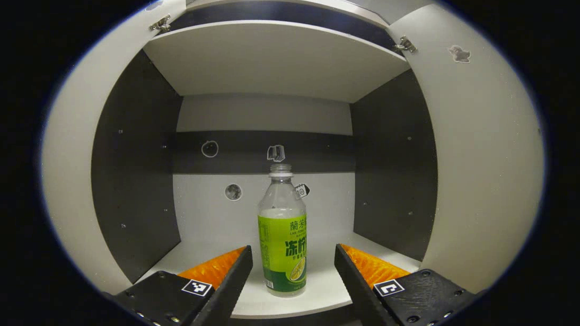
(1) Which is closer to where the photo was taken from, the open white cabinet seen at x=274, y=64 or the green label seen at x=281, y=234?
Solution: The green label
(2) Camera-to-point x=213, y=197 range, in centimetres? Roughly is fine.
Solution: 35 centimeters
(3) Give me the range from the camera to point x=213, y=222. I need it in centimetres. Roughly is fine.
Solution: 35 centimeters
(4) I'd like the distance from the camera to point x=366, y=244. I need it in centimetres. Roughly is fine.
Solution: 34 centimeters
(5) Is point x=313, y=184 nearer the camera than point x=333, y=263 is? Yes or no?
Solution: No
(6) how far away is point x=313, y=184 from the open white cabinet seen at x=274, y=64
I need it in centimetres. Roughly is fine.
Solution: 32 centimeters
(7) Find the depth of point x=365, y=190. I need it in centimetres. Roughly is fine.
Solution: 39 centimeters
